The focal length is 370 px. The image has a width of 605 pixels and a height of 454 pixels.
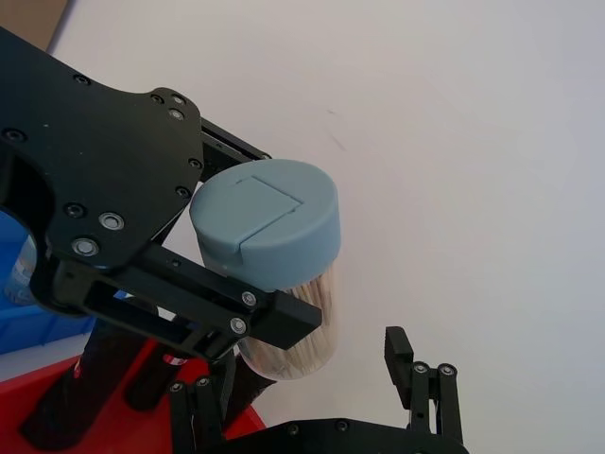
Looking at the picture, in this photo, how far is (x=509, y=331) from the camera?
0.38 m

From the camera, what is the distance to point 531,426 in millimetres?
371

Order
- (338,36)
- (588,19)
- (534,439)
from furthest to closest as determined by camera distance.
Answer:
(338,36) → (534,439) → (588,19)

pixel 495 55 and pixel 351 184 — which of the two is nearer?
pixel 495 55

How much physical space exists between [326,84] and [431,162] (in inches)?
6.33

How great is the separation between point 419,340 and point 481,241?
0.13 metres

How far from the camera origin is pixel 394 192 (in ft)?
1.39

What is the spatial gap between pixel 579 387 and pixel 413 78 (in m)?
0.35

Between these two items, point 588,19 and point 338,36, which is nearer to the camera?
point 588,19

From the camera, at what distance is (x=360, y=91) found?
1.435ft

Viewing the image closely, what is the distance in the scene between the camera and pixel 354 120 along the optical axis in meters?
0.44

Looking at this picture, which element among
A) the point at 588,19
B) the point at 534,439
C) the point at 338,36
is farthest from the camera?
the point at 338,36

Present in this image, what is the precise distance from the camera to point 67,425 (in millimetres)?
316

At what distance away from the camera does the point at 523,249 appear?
1.206ft

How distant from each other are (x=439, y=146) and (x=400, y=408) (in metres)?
0.30

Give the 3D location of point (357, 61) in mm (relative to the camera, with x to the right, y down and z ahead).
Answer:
(68, -197, 438)

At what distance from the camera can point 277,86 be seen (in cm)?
48.7

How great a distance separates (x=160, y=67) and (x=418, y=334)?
0.54 metres

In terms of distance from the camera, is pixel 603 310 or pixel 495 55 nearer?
pixel 603 310

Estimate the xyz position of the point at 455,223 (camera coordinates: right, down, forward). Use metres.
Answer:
(0.166, -0.004, 0.397)

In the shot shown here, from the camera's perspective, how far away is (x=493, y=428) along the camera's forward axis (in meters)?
0.39

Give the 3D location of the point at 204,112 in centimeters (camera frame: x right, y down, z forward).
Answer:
(-13.9, -16.8, 54.2)

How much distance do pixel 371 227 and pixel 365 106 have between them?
142 millimetres
